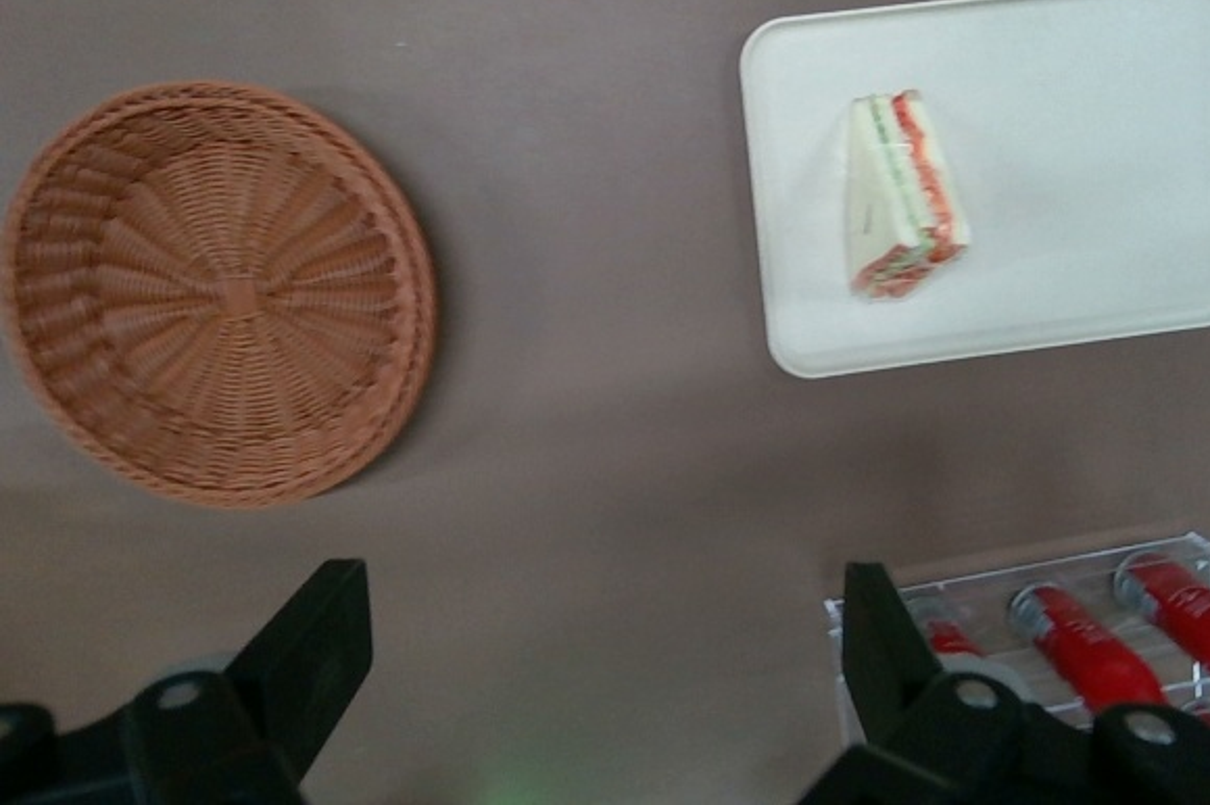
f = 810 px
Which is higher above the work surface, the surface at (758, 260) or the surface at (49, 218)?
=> The surface at (49, 218).
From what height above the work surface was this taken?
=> 60.3 centimeters.
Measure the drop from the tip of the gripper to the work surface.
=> 45.0 centimeters.
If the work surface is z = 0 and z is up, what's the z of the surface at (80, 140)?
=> 5.4 centimeters.
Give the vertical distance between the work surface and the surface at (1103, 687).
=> 12.7 centimeters.
